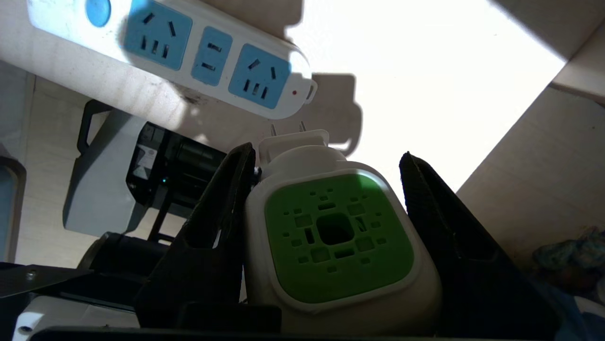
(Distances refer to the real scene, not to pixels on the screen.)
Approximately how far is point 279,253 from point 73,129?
1.168 m

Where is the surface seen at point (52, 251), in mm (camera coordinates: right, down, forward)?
(-998, 321, 1196)

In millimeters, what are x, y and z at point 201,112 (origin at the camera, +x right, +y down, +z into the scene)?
(-81, -46, 239)

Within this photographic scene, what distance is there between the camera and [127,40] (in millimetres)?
187

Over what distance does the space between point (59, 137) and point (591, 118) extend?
6.086 feet

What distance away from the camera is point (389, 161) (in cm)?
28.4

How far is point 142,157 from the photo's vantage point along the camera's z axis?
2.693 ft

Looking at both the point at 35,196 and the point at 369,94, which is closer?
the point at 369,94

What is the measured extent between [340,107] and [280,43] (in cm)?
8.0

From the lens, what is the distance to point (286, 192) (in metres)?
0.092

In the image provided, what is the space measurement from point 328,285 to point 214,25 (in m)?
0.175

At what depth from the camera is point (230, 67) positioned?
0.200 metres

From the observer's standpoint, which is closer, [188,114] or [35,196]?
[188,114]

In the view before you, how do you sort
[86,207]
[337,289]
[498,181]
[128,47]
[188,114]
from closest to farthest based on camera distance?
[337,289]
[128,47]
[188,114]
[86,207]
[498,181]

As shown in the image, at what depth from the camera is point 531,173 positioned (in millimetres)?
1244

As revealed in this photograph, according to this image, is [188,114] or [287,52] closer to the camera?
[287,52]

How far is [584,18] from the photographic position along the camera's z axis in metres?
0.230

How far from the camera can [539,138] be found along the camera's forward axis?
116.8 cm

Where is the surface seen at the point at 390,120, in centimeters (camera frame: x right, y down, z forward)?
(7.6, -4.4, 26.7)

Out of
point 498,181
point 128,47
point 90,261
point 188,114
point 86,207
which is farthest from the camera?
point 498,181

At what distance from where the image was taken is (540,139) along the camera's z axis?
3.841ft

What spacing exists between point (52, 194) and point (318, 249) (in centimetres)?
134.6

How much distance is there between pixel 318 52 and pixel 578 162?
1.497m
